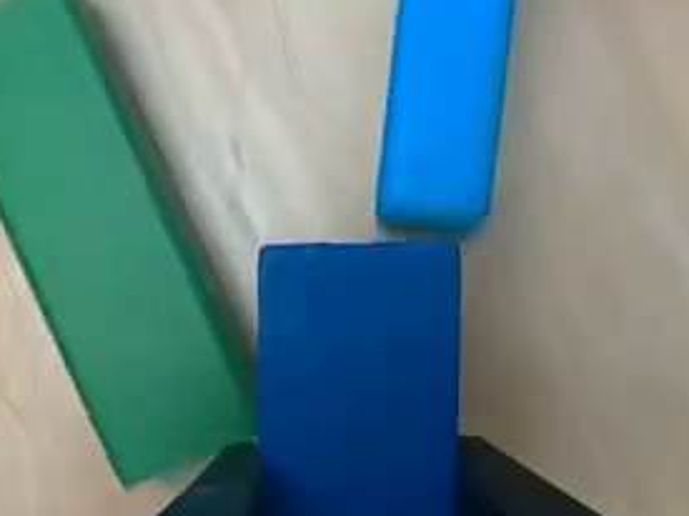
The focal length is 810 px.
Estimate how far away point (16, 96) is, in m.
0.118
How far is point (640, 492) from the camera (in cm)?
12.4
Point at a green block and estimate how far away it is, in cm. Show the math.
Pixel: (61, 149)
Endpoints: (20, 262), (168, 195)
Apparent size = √((168 − 20)² + (262 − 195)²) = 162 px
Actual size ≈ 2.4 cm
Depth = focal length × actual size ÷ apparent size = 810 × 2.4 ÷ 162 = 12.0 cm
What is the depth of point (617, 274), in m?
0.123
